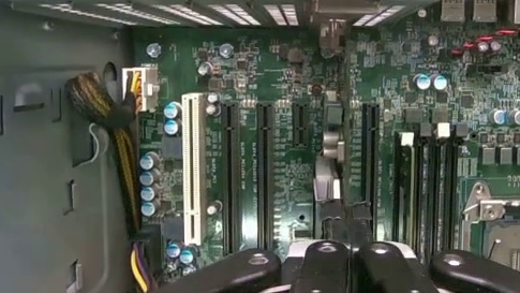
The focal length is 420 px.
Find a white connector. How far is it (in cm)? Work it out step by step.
Position in the image: (194, 103)
Edge pixels: (194, 93), (194, 244)
Apparent size = 244 - 93 = 151 px
True size ~ 8.5 cm
Depth = focal length * true size / apparent size = 420 * 8.5 / 151 = 23.6 cm
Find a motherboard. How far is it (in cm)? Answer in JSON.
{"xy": [489, 150], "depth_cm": 24.6}
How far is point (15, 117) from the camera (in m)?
0.154
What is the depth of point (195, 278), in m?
0.092
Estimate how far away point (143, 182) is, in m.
0.240
